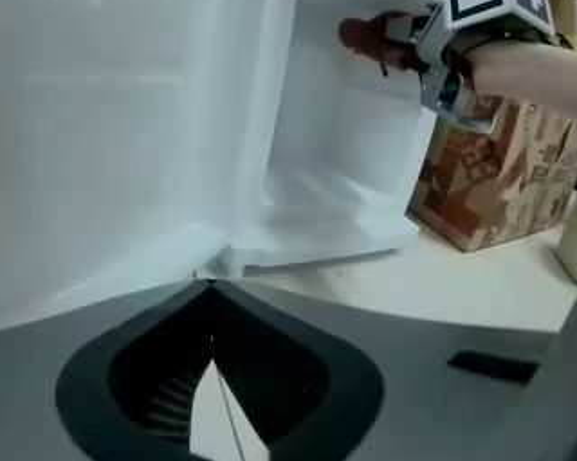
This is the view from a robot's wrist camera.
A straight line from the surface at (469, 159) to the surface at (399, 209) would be seventeen centimetres long.
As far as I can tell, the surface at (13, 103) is seven centimetres from the camera.
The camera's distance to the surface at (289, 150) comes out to forty-eight centimetres.
